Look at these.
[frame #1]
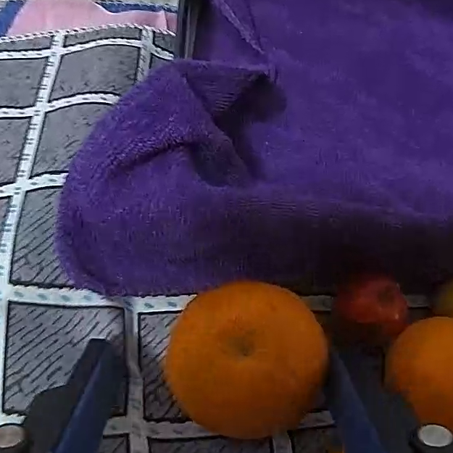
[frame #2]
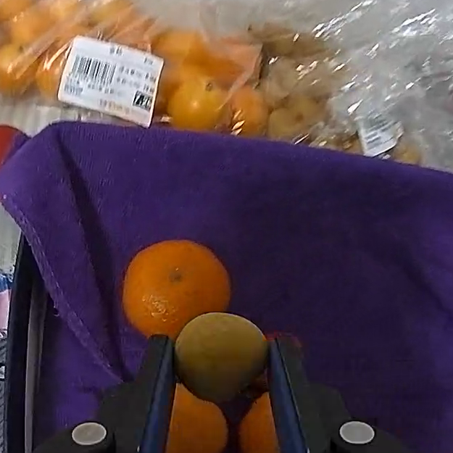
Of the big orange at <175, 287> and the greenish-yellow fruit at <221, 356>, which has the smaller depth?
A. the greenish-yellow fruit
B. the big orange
A.
